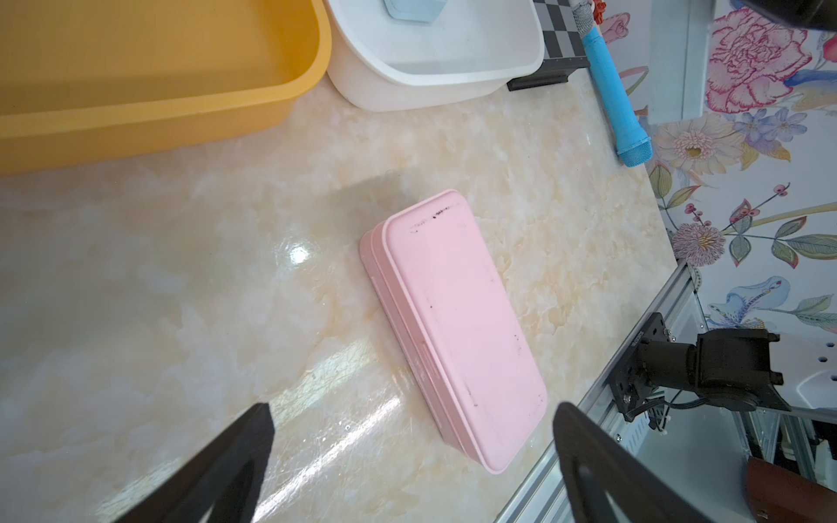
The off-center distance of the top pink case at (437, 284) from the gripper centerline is 0.6 inches to the right.
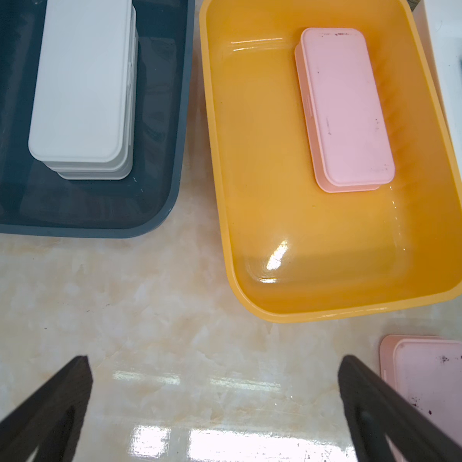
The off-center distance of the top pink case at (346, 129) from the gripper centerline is 6.1 inches to the right.
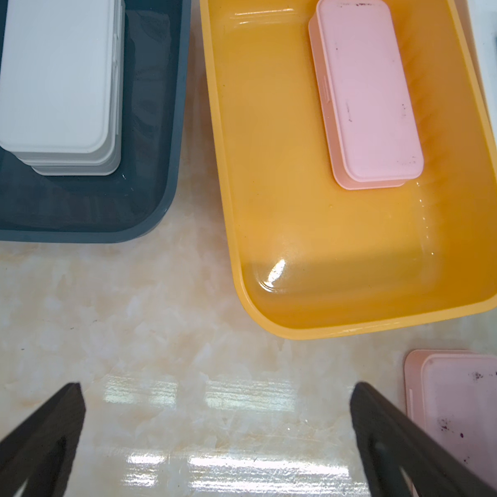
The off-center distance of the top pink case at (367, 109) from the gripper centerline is 6.0 inches to the right.
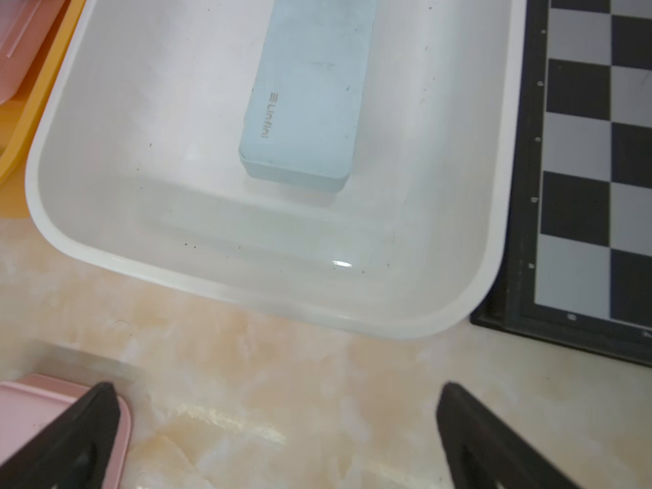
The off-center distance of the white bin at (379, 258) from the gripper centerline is 2.6 inches to the right.
